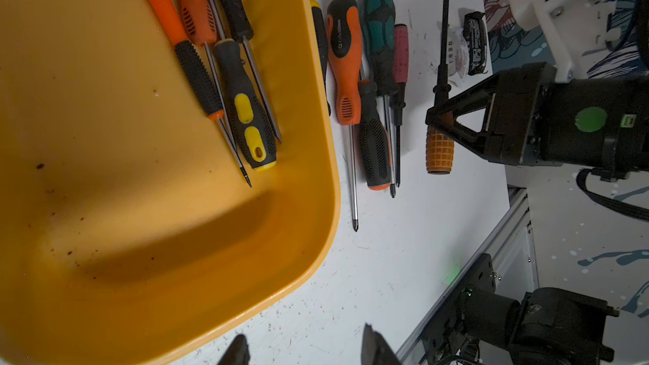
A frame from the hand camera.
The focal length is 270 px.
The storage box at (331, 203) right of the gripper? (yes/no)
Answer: Yes
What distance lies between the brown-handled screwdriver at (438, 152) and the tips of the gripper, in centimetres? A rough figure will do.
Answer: ~23 centimetres
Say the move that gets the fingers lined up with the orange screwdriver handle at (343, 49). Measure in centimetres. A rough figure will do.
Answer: 3 centimetres right and 8 centimetres up
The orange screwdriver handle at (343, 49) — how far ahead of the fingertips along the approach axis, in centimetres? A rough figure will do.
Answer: ~20 centimetres
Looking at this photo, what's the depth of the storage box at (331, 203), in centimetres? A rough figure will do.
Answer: ~17 centimetres
